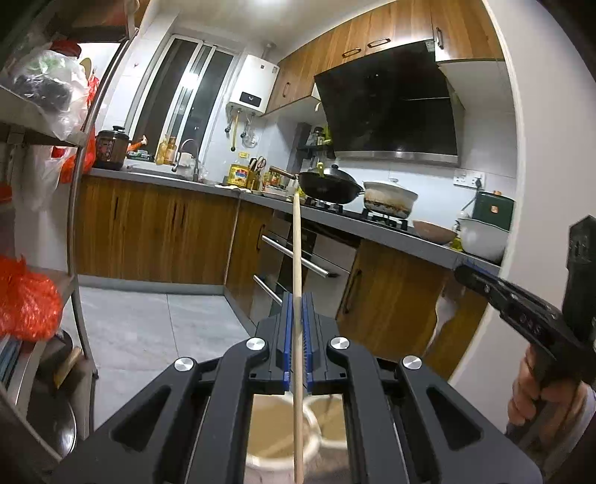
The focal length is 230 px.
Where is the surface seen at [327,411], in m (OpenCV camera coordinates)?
(0.037, 0.194, 0.214)

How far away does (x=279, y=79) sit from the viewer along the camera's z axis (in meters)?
1.668

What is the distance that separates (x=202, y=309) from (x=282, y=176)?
1.209 meters

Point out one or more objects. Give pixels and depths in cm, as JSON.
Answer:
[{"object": "long wooden stick", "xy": [296, 253], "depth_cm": 15.3}]

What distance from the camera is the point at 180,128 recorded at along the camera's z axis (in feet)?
5.550

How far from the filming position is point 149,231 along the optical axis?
1.235 m

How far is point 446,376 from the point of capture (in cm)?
38.9

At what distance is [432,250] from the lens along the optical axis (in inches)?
18.01

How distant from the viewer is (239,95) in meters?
1.619

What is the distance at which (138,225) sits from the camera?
1180 millimetres

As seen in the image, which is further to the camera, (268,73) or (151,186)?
(268,73)

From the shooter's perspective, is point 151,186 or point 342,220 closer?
point 342,220

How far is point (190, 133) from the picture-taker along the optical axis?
1.758 m

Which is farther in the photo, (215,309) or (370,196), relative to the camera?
(215,309)

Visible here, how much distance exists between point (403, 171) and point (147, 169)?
186.6 centimetres

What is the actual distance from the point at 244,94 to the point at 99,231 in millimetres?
1559

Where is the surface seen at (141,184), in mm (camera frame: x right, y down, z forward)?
(-932, -366, 1126)

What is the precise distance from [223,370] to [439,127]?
3.869ft
